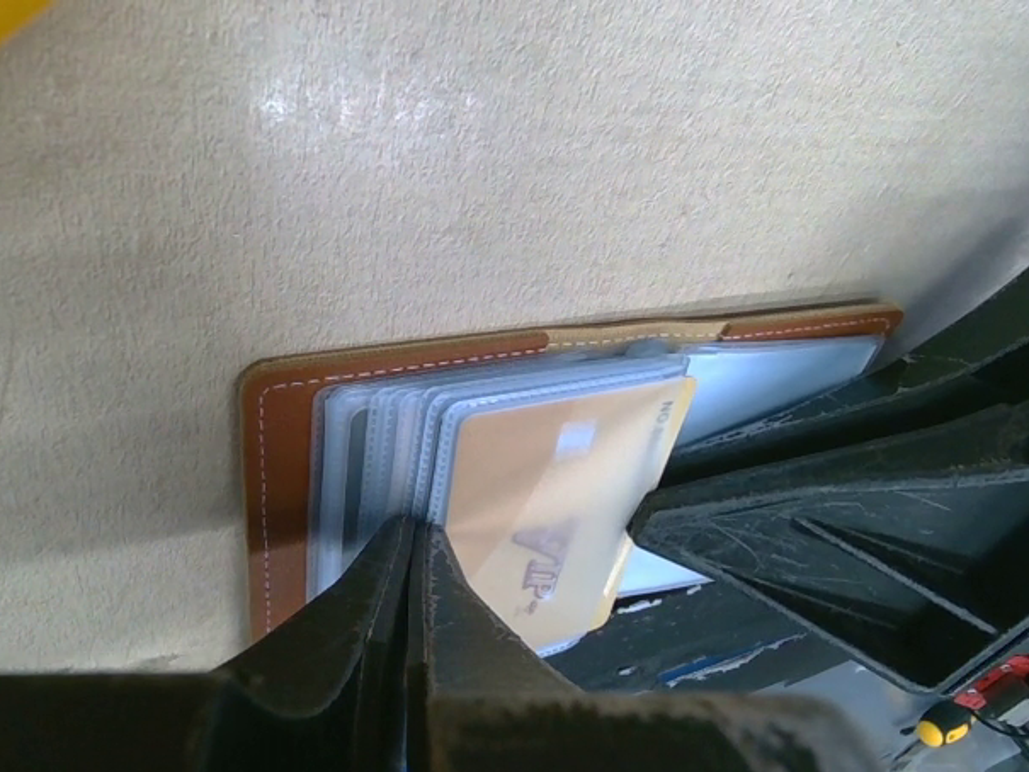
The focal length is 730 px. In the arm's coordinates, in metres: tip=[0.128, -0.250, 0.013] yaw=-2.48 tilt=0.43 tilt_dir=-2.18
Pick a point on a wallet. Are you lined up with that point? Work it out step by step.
Wallet: pixel (283, 381)
Going straight down, the gripper lands at: (393, 496)
Gap right in the picture: about -0.020 m
Gap up in the picture: about 0.040 m
Picture right, in the arm's axes = (cos(yaw), sin(yaw)) = (cos(-2.48), sin(-2.48)) = (-0.789, -0.614)
Picture up, in the arm's axes = (-sin(yaw), cos(yaw)) = (0.614, -0.789)
Move = gap right * picture right + gap up * picture up = -0.020 * (-0.789, -0.614) + 0.040 * (0.614, -0.789) = (0.040, -0.019) m
New position = tip + move = (0.128, -0.250) + (0.040, -0.019) = (0.168, -0.269) m
Distance to move = sqrt(0.040^2 + (-0.019)^2) = 0.044 m
Lined up (within 0.02 m)? 0.044 >= 0.02, so no
